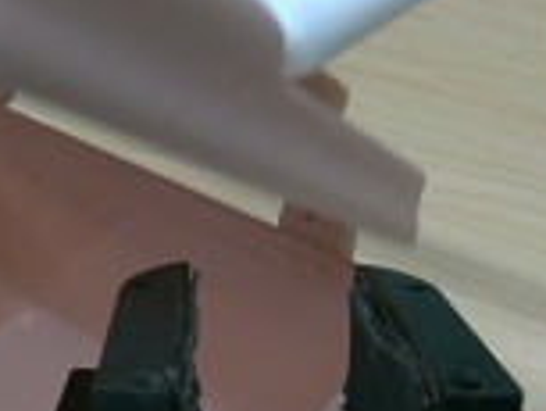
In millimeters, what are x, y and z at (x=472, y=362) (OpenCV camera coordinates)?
(20, 16, 80)

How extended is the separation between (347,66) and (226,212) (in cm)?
28.3

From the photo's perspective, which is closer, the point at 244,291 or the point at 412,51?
the point at 244,291

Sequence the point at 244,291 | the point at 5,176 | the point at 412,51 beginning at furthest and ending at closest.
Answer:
the point at 412,51 → the point at 5,176 → the point at 244,291

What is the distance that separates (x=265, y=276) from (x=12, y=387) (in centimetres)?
16.5

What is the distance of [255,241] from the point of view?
0.22 metres

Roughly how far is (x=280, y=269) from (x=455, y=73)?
0.28m

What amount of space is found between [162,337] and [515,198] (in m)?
0.33

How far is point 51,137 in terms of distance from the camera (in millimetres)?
264

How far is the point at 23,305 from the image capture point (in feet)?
1.18

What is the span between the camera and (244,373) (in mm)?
277

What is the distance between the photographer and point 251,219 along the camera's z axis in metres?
0.21

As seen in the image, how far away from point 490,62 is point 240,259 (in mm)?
289

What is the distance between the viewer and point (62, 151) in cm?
26.5

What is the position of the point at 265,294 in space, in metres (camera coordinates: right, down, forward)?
(-0.002, 0.027, 0.235)

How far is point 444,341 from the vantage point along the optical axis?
8.4cm

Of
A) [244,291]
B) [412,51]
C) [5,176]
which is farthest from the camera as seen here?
[412,51]

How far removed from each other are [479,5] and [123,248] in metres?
0.33

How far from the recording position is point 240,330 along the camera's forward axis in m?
0.26

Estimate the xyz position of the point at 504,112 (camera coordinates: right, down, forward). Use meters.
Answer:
(0.123, -0.048, 0.433)

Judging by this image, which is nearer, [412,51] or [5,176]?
[5,176]

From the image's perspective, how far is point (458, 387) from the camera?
0.249 ft
